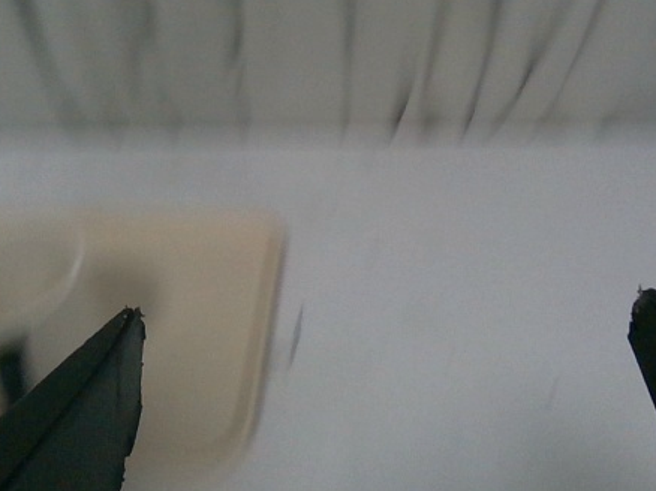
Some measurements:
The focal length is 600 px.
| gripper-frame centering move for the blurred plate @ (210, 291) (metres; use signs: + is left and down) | 0.08, 0.22 |
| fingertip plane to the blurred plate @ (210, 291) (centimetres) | 26 |
